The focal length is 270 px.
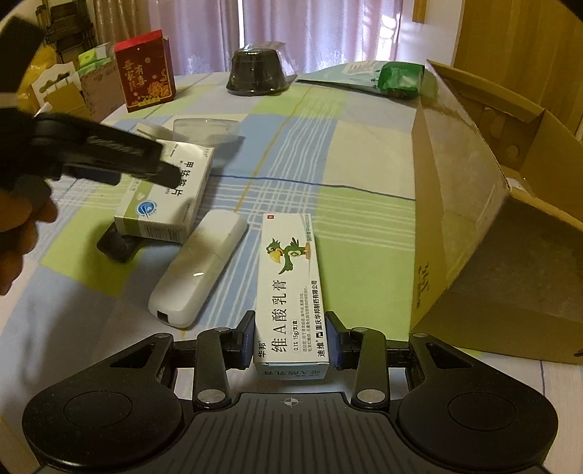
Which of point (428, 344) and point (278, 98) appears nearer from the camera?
point (428, 344)

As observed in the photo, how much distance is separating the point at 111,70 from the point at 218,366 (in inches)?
56.93

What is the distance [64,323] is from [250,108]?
415mm

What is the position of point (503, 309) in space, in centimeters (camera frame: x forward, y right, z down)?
(12.0, 12.4, 3.3)

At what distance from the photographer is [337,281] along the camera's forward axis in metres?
0.207

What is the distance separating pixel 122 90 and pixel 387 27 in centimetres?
123.5

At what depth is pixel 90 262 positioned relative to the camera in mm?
216

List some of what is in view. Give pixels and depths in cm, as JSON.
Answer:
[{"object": "open cardboard box", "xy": [492, 219], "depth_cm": 8.8}, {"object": "white ointment box", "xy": [290, 277], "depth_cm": 15.1}]

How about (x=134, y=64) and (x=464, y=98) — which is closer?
(x=464, y=98)

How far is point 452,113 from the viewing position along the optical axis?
15.1 cm

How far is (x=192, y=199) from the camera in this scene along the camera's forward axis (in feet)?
0.748

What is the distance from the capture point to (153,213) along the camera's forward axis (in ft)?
0.694

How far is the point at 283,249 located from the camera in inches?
6.53

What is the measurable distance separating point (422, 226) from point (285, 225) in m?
0.122

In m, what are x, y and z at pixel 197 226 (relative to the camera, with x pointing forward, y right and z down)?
(0.223, -0.079, -0.022)

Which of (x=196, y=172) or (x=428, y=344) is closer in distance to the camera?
(x=428, y=344)

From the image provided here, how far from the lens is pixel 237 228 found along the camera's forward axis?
226 millimetres

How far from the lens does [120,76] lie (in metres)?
0.384
